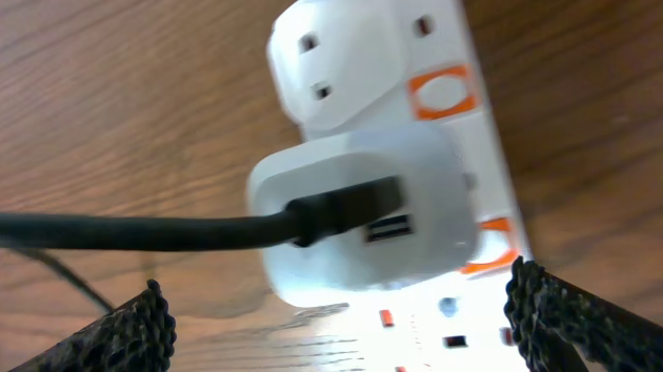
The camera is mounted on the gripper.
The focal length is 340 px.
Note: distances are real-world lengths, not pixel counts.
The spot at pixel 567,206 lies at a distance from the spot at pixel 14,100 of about 32.0 cm.
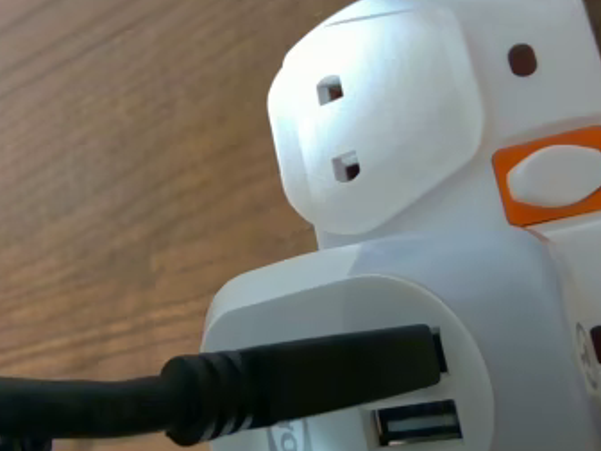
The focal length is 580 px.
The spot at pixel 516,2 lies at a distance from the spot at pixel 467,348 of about 7.2 cm.
